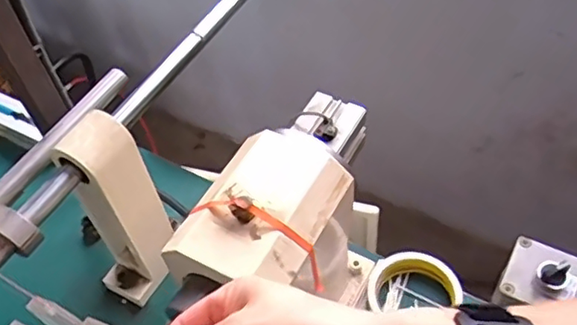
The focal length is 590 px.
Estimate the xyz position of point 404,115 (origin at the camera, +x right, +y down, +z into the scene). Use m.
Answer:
(0.290, -0.116, 1.478)

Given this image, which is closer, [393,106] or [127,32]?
[393,106]

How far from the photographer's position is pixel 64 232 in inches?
27.62

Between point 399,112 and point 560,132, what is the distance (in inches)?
15.51

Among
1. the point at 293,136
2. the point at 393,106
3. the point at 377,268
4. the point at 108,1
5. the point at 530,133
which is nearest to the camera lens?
the point at 293,136

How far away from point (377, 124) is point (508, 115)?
37.3cm

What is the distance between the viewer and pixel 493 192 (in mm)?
1468

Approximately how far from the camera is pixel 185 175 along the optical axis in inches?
29.08

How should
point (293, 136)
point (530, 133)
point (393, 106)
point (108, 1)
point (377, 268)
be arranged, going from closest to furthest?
point (293, 136) < point (377, 268) < point (530, 133) < point (393, 106) < point (108, 1)

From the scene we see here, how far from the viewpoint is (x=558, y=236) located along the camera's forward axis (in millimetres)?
1461

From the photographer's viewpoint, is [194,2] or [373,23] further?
[194,2]

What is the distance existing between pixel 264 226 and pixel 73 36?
5.194 feet

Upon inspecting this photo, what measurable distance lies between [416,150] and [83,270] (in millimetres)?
1033

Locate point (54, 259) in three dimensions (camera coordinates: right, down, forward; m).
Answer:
(-0.268, 0.110, 0.677)

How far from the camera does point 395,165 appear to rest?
1590 millimetres

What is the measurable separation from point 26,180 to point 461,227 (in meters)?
1.308

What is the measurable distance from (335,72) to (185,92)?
50.0cm

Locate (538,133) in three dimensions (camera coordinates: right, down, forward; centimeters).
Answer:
(52.6, -6.0, 124.4)

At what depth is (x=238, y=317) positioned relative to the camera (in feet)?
0.886

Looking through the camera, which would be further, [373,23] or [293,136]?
[373,23]

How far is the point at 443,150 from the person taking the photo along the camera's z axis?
1.471 m

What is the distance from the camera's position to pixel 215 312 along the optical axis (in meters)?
0.298

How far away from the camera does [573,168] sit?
1277 mm
